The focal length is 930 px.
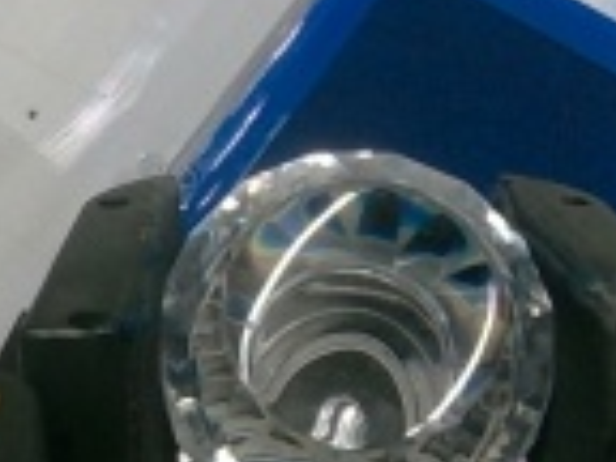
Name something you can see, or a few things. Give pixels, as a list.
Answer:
- clear faceted knob (357, 335)

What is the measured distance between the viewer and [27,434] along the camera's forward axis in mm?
73

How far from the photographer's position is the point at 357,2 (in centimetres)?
16.5

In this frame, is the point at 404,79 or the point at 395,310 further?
the point at 404,79

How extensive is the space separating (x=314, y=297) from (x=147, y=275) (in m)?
0.02

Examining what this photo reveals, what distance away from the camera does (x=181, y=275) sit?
0.10 meters

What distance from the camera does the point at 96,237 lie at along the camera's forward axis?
99mm

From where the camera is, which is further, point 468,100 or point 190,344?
point 468,100

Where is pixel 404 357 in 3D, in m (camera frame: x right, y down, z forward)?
(0.010, 0.014, 0.099)

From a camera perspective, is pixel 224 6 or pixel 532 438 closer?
pixel 532 438

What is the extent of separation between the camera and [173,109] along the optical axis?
0.569 feet

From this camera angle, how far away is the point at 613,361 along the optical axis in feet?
0.27

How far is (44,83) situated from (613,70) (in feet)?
0.33

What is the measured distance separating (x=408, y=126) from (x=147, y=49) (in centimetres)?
5.4

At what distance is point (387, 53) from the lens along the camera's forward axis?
0.16 metres

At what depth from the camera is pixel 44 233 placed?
0.16m

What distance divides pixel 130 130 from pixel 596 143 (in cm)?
8.2

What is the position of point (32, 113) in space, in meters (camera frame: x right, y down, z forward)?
(-0.051, -0.021, 0.172)
